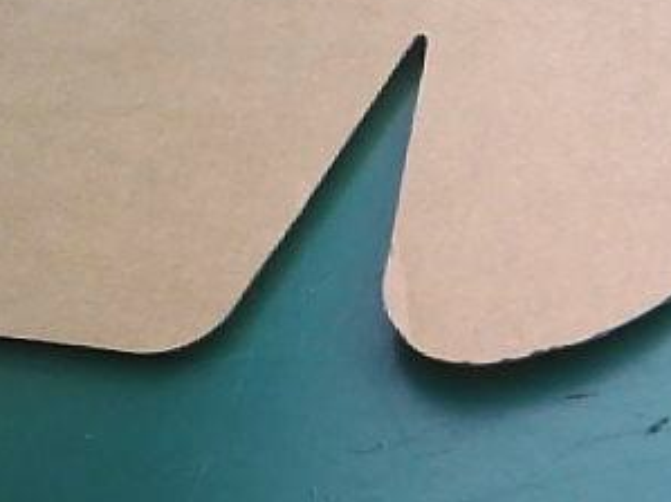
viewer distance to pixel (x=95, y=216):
10.6 in.
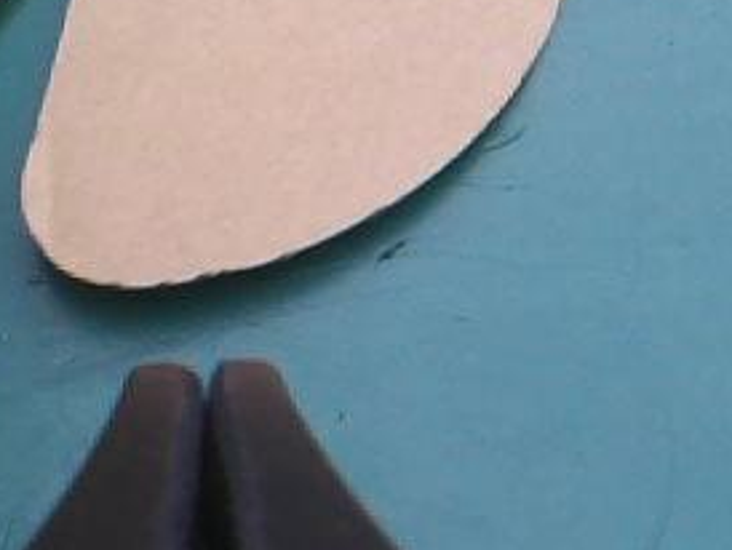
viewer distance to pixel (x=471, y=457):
8.8 in.
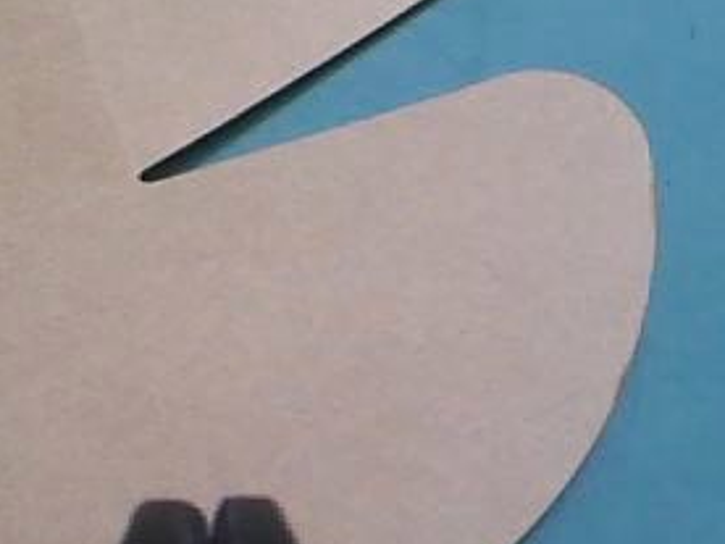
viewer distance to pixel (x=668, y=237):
10.2 in.
